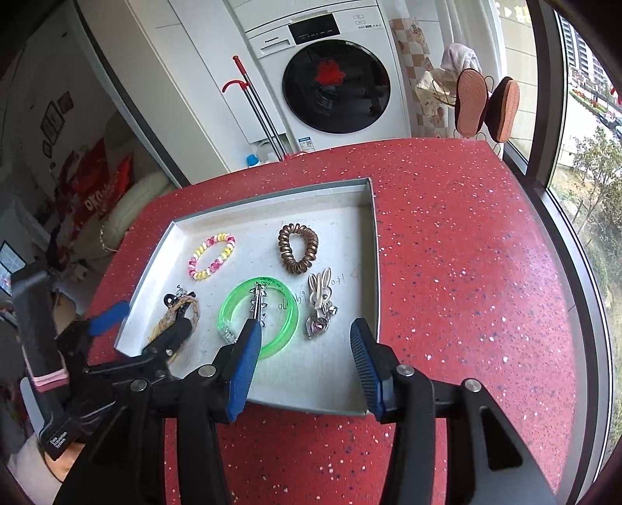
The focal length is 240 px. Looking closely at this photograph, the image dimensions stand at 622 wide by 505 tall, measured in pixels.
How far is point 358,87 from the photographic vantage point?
0.825m

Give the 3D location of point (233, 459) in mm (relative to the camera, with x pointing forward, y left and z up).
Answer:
(142, 59, -159)

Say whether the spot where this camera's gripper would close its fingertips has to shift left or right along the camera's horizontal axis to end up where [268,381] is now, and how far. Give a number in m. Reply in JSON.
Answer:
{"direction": "left", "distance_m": 0.030}

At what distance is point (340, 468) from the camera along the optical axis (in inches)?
4.71

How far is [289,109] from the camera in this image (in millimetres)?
990

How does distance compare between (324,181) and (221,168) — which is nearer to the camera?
(324,181)

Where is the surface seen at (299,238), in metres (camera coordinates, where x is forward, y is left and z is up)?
(0.251, 0.005, 0.028)

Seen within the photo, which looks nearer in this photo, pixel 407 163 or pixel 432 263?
pixel 432 263

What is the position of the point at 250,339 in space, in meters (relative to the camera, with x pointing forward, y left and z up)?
(0.103, 0.025, -0.034)

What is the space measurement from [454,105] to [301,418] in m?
0.907

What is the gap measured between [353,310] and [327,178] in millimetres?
196

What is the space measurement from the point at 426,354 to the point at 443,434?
2.49 inches

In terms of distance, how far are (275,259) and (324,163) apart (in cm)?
17.9

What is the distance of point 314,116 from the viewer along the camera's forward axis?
1.001m

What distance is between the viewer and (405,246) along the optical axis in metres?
0.207

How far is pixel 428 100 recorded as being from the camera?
641mm

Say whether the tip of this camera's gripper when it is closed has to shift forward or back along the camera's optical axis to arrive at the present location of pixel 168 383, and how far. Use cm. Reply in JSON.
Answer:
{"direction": "back", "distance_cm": 5.6}

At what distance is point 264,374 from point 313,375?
0.041m

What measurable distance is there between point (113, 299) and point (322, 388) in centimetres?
41.6

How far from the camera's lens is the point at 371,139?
1049 millimetres

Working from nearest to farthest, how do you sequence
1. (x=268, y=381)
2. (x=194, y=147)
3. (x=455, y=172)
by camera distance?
(x=268, y=381)
(x=455, y=172)
(x=194, y=147)

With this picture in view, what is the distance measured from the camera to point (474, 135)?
0.530 metres

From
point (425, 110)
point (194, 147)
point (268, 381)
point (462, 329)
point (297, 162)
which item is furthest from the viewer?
point (194, 147)

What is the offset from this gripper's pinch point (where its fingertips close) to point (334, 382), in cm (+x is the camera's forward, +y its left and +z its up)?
(2.9, -2.0, -4.8)

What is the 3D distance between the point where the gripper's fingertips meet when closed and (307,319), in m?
0.062

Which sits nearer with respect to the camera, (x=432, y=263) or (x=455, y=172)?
(x=432, y=263)

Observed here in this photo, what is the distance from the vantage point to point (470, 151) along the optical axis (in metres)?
0.249
